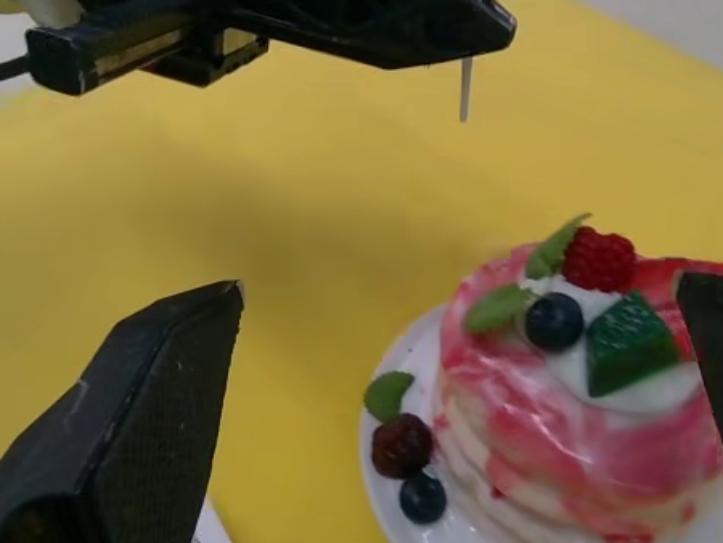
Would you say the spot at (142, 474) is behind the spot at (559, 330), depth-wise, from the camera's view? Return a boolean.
false
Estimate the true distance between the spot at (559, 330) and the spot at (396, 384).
0.079 m
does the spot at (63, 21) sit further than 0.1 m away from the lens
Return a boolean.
true
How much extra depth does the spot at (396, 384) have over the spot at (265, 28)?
0.065 m
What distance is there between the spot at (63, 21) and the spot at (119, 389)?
0.131 m
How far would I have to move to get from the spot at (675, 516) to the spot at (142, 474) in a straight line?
0.144 m
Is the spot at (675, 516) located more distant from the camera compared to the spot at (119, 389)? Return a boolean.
true
